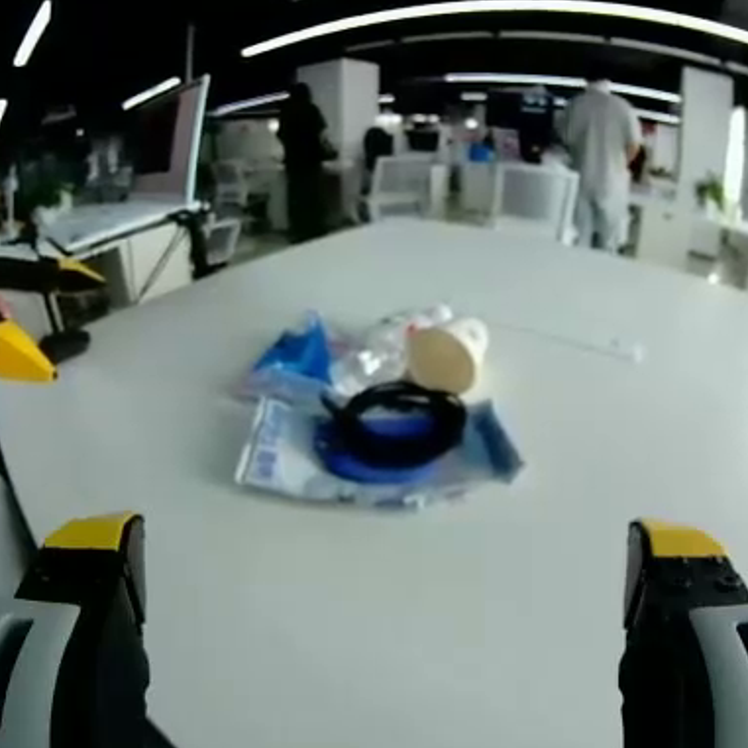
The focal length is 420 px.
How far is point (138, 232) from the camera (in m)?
0.597
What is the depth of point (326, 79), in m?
4.423
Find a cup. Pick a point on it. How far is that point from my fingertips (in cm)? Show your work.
Where the fingertips would meet: at (415, 510), depth ~ 12.8 cm
Cup: at (448, 352), depth ~ 38.0 cm
Ahead = object depth - fingertip depth = 38.0 - 12.8 = 25.2 cm
Right of the fingertips ~ 5.1 cm
Down from the fingertips ~ -4.5 cm
Total distance = sqrt(ahead**2 + right**2 + down**2) = sqrt(25.2**2 + 5.1**2 + (-4.5)**2) = 26.1 cm
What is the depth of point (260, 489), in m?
0.290
